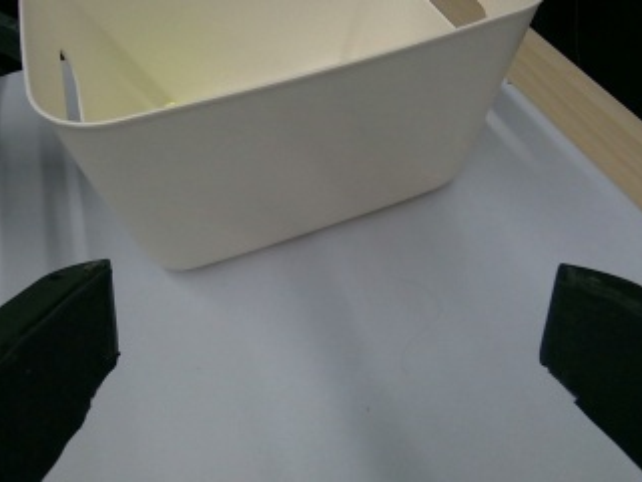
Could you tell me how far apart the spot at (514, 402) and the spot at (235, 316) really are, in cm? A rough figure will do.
17 centimeters
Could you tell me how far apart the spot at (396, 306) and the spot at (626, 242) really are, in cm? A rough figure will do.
17 centimeters
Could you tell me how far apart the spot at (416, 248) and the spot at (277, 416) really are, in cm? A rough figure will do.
15 centimeters
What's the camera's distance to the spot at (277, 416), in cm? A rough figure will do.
25 centimeters
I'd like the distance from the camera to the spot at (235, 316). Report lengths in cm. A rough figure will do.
28 centimeters
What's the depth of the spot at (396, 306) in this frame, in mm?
288 millimeters
